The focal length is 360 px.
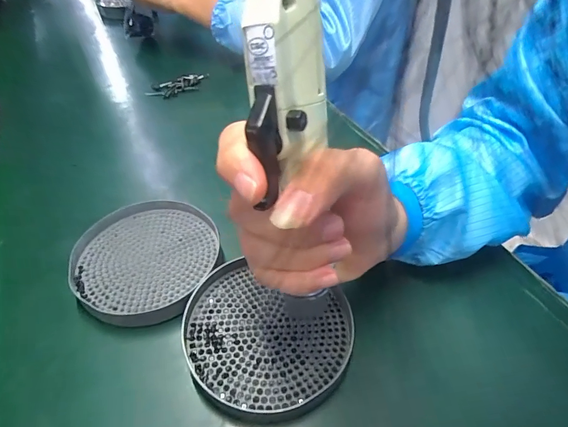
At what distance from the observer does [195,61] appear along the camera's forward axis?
57.9 centimetres

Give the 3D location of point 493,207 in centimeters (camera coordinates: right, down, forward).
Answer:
(15.8, -0.5, 27.4)

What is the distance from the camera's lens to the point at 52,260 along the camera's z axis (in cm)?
30.7

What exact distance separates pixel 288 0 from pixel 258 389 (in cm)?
21.3

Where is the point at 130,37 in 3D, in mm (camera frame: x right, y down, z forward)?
(-262, -299, 617)

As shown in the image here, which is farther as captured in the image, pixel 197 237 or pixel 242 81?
pixel 242 81

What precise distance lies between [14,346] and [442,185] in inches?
12.87

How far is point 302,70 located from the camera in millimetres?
155

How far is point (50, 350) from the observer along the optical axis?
253 millimetres

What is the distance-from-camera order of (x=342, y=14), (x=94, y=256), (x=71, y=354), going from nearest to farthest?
(x=71, y=354) → (x=94, y=256) → (x=342, y=14)

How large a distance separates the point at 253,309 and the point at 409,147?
17.5 centimetres

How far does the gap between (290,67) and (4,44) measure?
36.43 inches

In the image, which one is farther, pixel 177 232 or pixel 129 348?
pixel 177 232

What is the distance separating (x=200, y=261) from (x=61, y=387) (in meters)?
0.123

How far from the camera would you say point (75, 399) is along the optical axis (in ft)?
0.750

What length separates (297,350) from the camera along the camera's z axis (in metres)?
0.247

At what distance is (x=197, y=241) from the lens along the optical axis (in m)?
0.314

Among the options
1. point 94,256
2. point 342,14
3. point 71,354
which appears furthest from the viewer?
point 342,14

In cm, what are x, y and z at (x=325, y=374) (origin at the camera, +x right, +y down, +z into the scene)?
(2.7, 10.5, 23.6)

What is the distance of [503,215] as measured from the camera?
10.84 inches

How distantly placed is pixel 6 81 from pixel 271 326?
88.7 cm

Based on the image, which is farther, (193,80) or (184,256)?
(193,80)

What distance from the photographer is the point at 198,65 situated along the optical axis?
55.8 centimetres
